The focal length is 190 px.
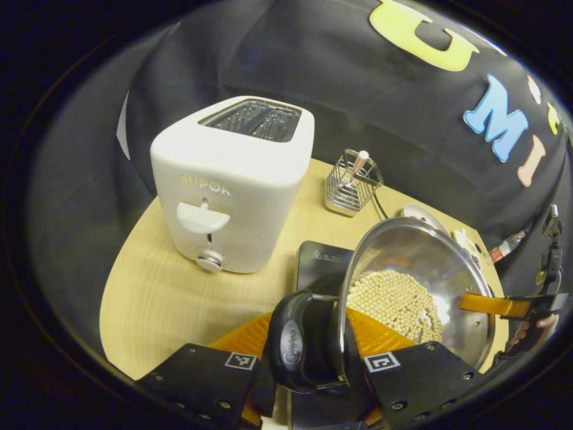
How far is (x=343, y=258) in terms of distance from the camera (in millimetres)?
224

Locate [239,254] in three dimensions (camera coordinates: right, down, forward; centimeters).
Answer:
(-4.8, 4.5, 18.5)

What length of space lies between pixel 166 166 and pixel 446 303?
38.2 centimetres

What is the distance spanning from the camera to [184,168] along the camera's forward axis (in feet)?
0.365

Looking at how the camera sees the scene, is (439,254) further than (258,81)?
No

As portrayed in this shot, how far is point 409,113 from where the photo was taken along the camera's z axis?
35.0cm

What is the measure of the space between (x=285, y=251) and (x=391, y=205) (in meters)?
0.357

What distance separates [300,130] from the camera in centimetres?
17.2

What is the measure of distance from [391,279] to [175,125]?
0.302m

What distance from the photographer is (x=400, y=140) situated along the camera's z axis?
1.364 feet

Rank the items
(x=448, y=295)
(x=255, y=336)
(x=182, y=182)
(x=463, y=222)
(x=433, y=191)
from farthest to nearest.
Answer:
1. (x=463, y=222)
2. (x=433, y=191)
3. (x=448, y=295)
4. (x=182, y=182)
5. (x=255, y=336)

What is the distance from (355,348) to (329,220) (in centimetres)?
29.1

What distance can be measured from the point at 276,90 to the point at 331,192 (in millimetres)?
308

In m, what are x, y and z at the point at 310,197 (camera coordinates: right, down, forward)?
(0.047, -0.040, 0.380)

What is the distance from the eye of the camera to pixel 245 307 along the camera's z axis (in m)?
0.199

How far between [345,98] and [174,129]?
0.404 meters

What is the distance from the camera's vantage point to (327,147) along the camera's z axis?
46.9 cm

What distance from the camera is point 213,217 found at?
140 millimetres

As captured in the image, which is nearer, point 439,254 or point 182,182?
point 182,182

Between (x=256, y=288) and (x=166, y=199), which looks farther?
(x=256, y=288)

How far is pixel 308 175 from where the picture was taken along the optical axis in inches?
17.05

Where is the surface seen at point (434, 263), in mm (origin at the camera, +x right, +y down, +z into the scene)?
(214, 80, 208)

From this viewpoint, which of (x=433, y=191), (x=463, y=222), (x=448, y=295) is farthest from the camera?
(x=463, y=222)
